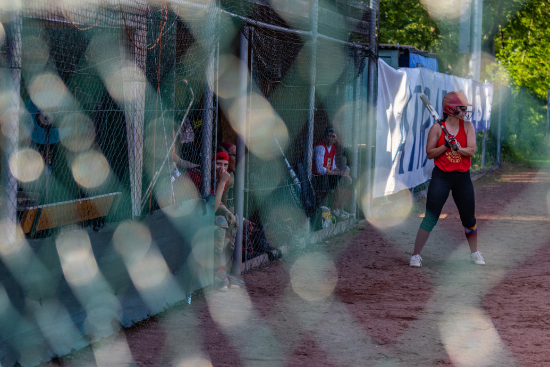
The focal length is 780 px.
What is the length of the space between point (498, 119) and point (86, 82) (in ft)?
59.0

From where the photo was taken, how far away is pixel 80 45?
5810 mm

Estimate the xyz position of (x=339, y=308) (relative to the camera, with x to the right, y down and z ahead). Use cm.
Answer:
(54, 106, 661)

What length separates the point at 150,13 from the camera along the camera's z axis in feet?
20.8

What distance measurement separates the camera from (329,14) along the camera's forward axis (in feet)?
32.9

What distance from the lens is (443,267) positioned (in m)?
8.40

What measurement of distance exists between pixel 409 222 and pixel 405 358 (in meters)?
6.59

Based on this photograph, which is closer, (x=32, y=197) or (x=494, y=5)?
(x=32, y=197)

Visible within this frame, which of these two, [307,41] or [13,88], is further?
[307,41]

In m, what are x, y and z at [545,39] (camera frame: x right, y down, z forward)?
(9.43, -5.04, 27.22)

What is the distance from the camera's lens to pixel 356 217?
1118cm

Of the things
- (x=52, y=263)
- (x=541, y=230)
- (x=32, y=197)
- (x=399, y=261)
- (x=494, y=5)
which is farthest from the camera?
(x=494, y=5)

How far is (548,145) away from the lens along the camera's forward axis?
29.6 metres

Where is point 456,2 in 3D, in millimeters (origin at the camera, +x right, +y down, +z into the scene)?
(6224, -6205, 26771)

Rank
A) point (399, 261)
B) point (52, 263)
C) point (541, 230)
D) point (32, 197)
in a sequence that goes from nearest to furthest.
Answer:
point (52, 263) < point (32, 197) < point (399, 261) < point (541, 230)

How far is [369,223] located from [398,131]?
1.54m

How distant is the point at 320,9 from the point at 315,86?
949mm

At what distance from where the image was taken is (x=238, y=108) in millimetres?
7368

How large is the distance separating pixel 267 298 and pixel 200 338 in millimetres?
1346

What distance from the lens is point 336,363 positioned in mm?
5137

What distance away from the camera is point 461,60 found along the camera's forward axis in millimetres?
25731

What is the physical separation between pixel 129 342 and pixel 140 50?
95.1 inches

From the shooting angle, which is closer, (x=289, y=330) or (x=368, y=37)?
(x=289, y=330)
